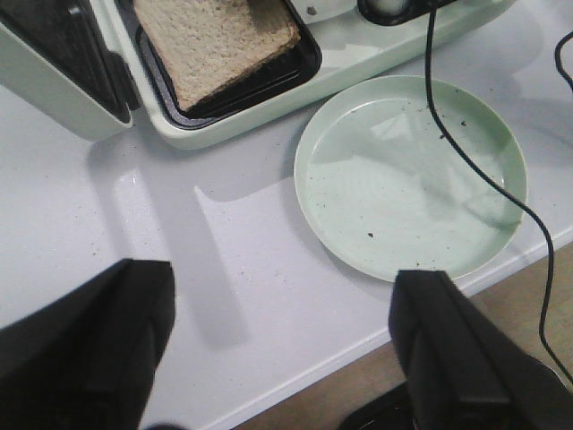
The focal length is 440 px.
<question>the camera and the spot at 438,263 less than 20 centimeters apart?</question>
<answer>Nope.</answer>
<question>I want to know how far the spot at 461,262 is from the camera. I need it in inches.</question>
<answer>13.5 inches.</answer>
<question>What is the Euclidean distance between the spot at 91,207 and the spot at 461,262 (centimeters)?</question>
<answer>31.0 centimeters.</answer>
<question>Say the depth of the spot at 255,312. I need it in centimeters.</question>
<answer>34.4 centimeters.</answer>
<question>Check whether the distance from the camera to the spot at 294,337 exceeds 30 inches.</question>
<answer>Nope.</answer>
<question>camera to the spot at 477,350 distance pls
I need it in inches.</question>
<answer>3.2 inches.</answer>
